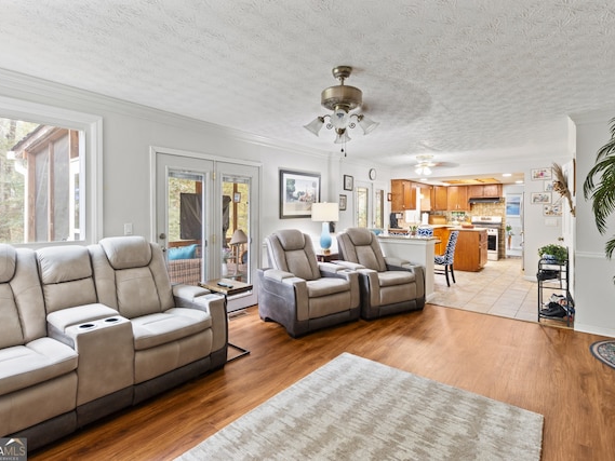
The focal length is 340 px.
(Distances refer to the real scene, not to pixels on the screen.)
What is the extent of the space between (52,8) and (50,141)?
5.08 feet

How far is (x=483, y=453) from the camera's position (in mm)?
1864

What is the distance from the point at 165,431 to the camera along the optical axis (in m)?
2.05

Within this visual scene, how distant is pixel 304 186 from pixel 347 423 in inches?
154

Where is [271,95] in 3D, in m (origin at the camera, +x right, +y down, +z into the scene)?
(-0.32, -1.21, 3.07)

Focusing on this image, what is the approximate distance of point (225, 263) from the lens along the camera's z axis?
4321mm

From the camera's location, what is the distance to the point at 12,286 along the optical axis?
91.5 inches

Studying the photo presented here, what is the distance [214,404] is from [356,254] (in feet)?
9.49

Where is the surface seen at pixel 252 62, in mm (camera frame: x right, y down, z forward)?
(-385, -1176, 2385)

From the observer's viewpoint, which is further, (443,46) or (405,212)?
(405,212)

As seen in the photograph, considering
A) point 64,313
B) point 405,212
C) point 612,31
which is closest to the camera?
point 612,31

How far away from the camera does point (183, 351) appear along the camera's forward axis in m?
2.50

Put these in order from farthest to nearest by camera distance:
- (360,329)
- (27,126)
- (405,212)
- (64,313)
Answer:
1. (405,212)
2. (360,329)
3. (27,126)
4. (64,313)

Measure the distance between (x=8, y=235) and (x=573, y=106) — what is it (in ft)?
16.8

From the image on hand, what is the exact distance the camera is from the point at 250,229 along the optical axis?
4.65 m

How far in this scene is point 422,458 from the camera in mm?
1833

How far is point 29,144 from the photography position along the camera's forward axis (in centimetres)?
282

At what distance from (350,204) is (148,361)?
480 cm

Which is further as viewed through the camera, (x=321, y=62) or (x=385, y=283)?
(x=385, y=283)

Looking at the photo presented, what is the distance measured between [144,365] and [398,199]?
6601 millimetres

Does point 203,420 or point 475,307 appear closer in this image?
point 203,420

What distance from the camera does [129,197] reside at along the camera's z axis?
3.35 meters

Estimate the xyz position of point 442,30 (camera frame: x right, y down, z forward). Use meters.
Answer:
(0.77, -1.15, 1.97)
